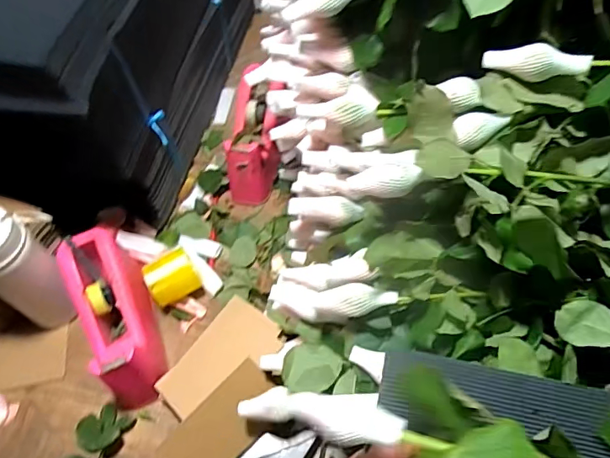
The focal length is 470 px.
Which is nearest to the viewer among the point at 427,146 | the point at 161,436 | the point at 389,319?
the point at 427,146

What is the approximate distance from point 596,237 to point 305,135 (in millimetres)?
325

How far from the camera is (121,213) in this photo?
67.9 cm

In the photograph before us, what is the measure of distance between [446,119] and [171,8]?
0.408m

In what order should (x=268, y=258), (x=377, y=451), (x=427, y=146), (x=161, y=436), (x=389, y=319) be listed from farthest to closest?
1. (x=268, y=258)
2. (x=161, y=436)
3. (x=389, y=319)
4. (x=427, y=146)
5. (x=377, y=451)

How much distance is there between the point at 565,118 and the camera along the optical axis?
42.2 cm

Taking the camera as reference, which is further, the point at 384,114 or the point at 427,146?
the point at 384,114

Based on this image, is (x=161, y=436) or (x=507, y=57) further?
(x=161, y=436)

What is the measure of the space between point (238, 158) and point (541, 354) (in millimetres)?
444

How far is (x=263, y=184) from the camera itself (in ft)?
2.316

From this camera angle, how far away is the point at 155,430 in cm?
55.5

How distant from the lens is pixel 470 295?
1.448 feet

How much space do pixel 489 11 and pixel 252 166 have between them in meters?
0.362

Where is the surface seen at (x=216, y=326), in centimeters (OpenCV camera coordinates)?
(-10.9, 12.0, 58.0)

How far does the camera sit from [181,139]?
2.347 feet

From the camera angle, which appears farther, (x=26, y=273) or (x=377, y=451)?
(x=26, y=273)

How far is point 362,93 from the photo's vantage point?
0.502 m

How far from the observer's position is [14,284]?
0.583 metres

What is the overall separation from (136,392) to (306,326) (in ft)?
0.701

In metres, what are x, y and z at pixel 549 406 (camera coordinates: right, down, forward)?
(0.189, 0.137, 0.362)

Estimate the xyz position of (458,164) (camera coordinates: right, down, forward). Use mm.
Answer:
(133, -56, 406)

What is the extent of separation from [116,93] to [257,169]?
219mm

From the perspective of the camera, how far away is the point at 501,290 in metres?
0.431
